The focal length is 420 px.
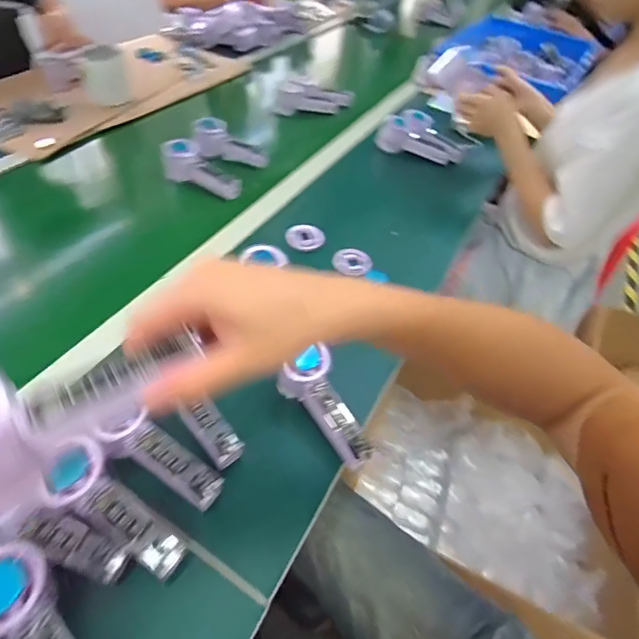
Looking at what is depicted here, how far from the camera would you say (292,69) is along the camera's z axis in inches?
67.24

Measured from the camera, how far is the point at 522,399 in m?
0.340

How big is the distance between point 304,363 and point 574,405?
0.246 metres

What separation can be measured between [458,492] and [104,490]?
2.839 ft

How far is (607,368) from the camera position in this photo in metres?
0.338

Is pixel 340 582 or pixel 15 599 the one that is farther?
pixel 340 582

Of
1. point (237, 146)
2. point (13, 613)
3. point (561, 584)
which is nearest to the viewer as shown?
point (13, 613)

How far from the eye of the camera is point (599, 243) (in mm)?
864

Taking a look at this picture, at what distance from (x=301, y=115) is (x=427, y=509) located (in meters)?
0.983

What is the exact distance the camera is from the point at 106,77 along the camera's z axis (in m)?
0.845

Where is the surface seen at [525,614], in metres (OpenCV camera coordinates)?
(0.337, 0.483, 0.740)

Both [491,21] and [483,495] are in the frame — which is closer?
[483,495]

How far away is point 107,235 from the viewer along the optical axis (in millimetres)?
2202

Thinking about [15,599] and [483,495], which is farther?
[483,495]

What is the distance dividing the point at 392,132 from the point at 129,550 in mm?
821

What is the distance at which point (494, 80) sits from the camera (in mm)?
852

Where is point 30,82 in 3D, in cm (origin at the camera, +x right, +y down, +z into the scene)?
(-63.6, -52.1, 86.5)

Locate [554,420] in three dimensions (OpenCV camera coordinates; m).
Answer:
(0.179, 0.076, 0.336)

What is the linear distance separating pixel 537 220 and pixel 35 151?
0.938 meters

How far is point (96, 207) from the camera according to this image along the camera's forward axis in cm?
206.2

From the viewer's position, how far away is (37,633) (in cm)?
30.3

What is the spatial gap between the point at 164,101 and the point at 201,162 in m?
0.427

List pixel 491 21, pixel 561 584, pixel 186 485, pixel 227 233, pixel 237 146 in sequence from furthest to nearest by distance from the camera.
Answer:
1. pixel 491 21
2. pixel 561 584
3. pixel 237 146
4. pixel 227 233
5. pixel 186 485
